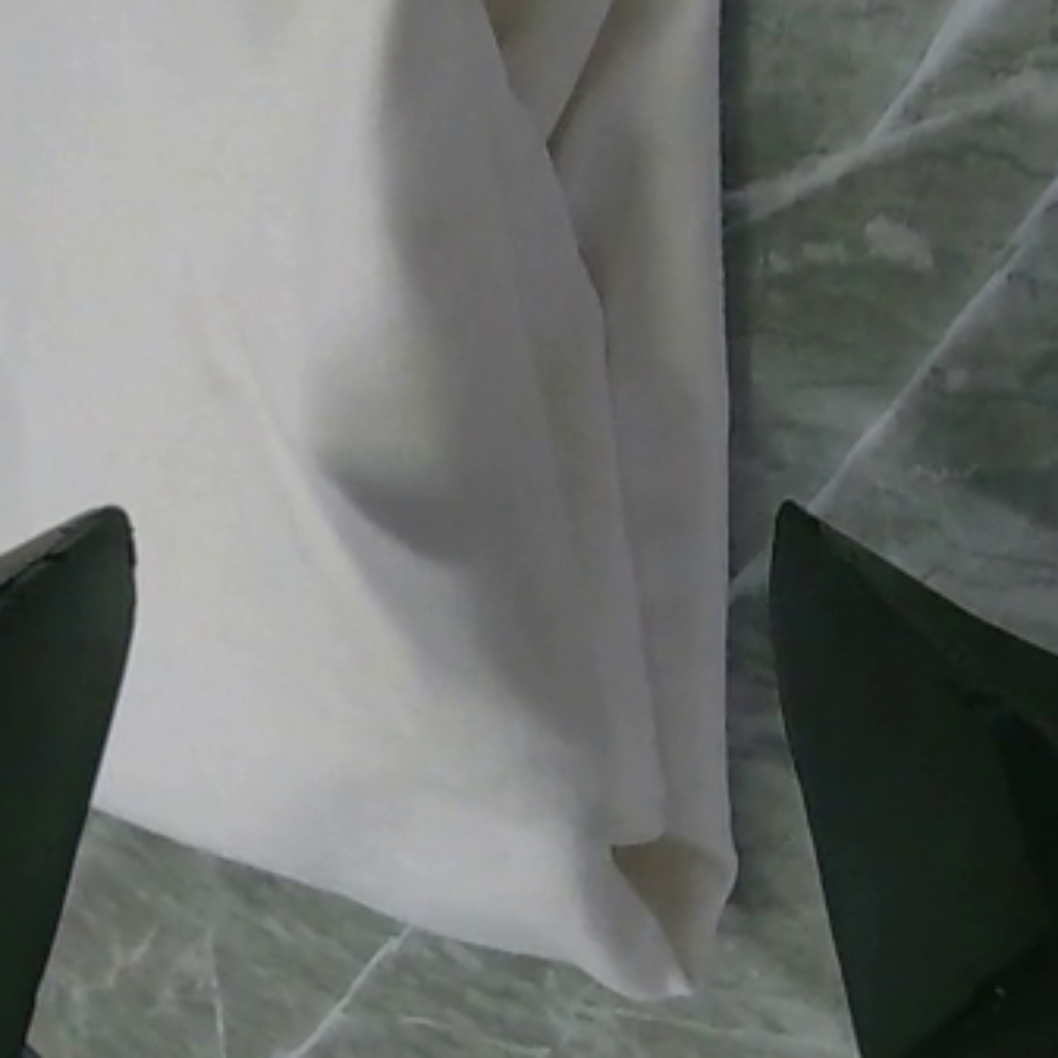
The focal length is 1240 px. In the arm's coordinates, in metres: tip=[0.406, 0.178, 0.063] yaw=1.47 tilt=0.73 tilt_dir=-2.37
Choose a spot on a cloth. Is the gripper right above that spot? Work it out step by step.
Cloth: pixel (155, 58)
Where the gripper would land: (469, 519)
Gap right in the image ≈ -0.057 m
Gap up in the image ≈ 0.049 m
Image right, in the arm's axes = (cos(yaw), sin(yaw)) = (cos(1.47), sin(1.47)) = (0.101, 0.995)
Image up, in the arm's axes = (-sin(yaw), cos(yaw)) = (-0.995, 0.101)
Move = gap right · image right + gap up · image up = -0.057 · (0.101, 0.995) + 0.049 · (-0.995, 0.101) = (-0.055, -0.052) m
New position = tip + move = (0.406, 0.178) + (-0.055, -0.052) = (0.351, 0.126) m
Length of the move = √((-0.055)² + (-0.052)²) = 0.076 m
Lined up (within 0.02 m)? 0.076 ≥ 0.02, so no
